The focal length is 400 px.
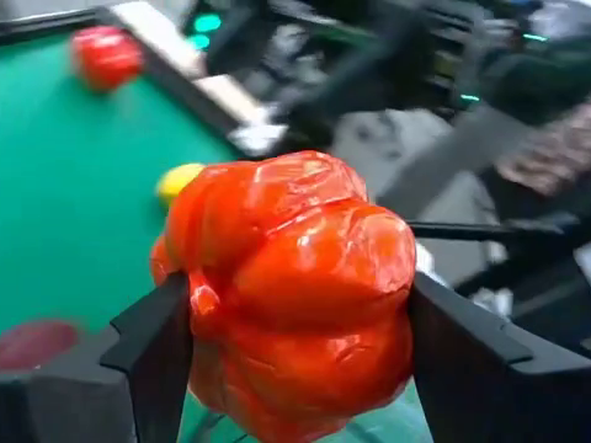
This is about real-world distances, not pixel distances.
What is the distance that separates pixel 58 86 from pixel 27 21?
10.5 cm

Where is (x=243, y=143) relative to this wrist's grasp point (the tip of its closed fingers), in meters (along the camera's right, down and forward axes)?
(-0.085, -0.145, 0.524)

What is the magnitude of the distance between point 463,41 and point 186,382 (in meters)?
0.216

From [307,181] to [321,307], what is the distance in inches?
1.13

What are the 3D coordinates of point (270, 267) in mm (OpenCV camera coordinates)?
(-5, 10, 83)

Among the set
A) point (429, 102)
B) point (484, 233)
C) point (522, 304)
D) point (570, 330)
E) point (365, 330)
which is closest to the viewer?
point (365, 330)

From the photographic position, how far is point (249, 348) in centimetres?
8.9

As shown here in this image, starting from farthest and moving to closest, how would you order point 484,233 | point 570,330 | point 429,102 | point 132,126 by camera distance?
point 570,330
point 484,233
point 132,126
point 429,102

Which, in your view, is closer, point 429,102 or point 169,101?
point 429,102

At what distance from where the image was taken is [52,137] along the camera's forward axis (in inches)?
17.04

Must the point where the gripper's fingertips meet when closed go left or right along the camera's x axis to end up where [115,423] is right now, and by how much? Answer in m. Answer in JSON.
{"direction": "left", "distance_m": 0.028}

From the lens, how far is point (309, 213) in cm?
9.0

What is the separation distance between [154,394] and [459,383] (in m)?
0.059

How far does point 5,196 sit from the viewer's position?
35.9cm

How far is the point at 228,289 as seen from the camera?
3.59 inches

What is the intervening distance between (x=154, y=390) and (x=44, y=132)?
18.20 inches

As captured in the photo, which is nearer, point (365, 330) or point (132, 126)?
point (365, 330)

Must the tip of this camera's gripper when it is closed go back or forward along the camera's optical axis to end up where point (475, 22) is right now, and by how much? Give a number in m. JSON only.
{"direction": "forward", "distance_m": 0.105}

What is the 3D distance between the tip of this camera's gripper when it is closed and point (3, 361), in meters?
0.235

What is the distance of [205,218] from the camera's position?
0.094m

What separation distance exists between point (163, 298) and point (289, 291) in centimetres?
2.8

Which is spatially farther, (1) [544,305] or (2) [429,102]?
(1) [544,305]

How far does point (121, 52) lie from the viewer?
19.82 inches

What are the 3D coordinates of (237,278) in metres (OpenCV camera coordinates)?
(-0.013, 0.013, 0.089)

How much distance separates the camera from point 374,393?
89 mm

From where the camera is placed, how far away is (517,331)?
0.075 meters

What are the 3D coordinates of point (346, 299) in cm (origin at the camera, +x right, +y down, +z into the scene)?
(1.0, 1.6, 8.4)
